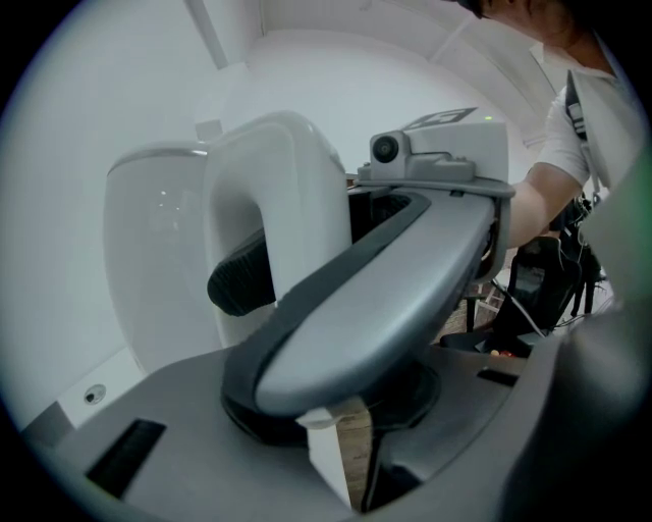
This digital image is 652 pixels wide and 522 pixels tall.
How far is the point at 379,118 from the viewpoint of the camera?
30.27 inches

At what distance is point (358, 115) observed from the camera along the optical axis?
2.473 feet

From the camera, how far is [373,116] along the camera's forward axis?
0.763m

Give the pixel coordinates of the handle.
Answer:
(279,195)

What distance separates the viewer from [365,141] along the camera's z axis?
778 mm

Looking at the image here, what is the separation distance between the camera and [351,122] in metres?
0.756
